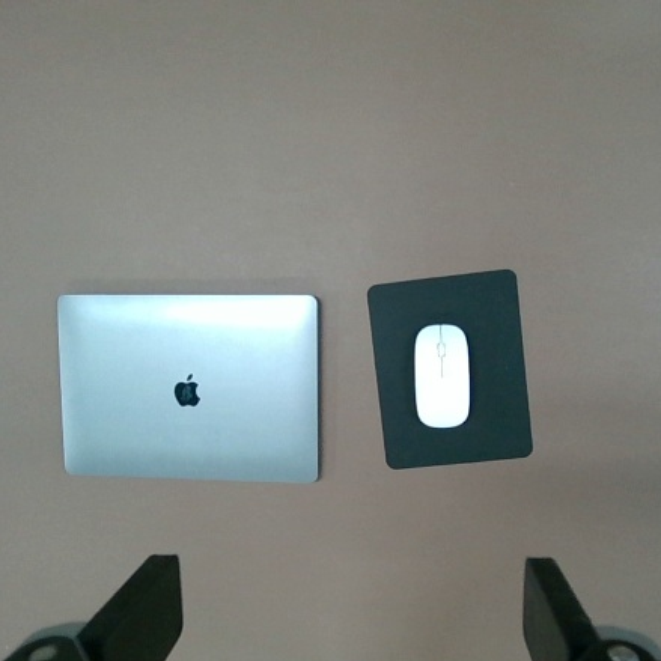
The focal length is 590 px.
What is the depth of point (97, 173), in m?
0.664
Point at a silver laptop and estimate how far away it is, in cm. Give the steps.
Pixel: (194, 387)
Edges: (62, 388), (318, 388)
Size in pixels = 318 - 62 = 256 px
True size ~ 30.4 cm
Distance from the camera = focal length * true size / size in pixels = 590 * 30.4 / 256 = 70.1 cm
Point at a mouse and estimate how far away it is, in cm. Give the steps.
Pixel: (441, 365)
Edges: (441, 324), (441, 428)
Size in pixels = 428 - 324 = 104 px
True size ~ 11.3 cm
Distance from the camera = focal length * true size / size in pixels = 590 * 11.3 / 104 = 64.1 cm
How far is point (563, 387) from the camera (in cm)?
64.4
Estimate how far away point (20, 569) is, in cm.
70.9
